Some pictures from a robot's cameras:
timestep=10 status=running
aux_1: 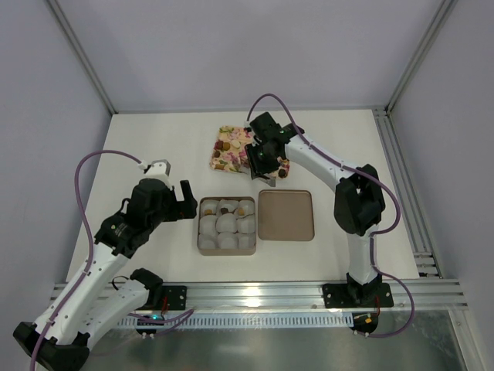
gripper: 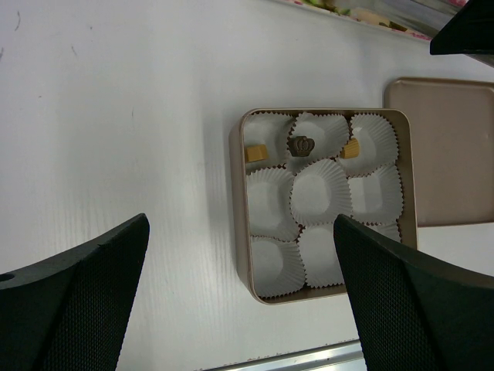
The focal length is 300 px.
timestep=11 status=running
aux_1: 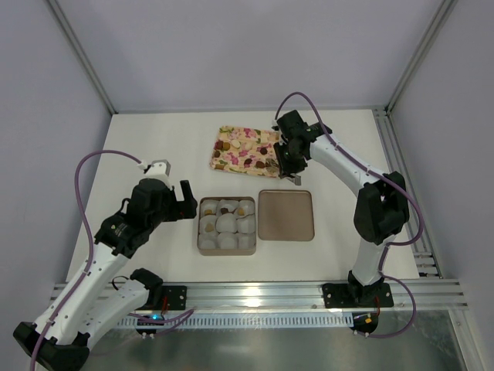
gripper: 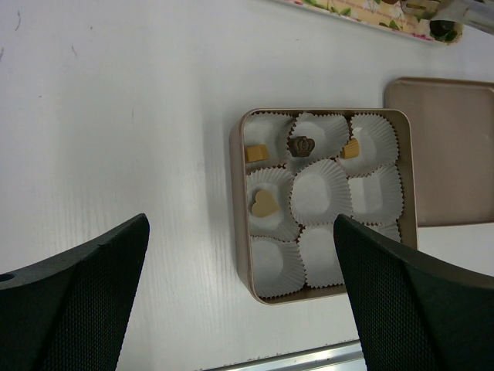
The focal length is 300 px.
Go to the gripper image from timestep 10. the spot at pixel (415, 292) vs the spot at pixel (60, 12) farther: the spot at pixel (60, 12)
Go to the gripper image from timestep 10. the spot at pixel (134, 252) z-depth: 0.13 meters
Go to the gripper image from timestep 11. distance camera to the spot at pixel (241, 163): 0.29 meters
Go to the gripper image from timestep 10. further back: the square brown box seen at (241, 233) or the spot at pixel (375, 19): the spot at pixel (375, 19)
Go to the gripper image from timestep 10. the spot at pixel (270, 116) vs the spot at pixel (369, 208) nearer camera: the spot at pixel (270, 116)
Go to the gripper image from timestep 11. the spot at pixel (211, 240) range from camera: 0.32 meters
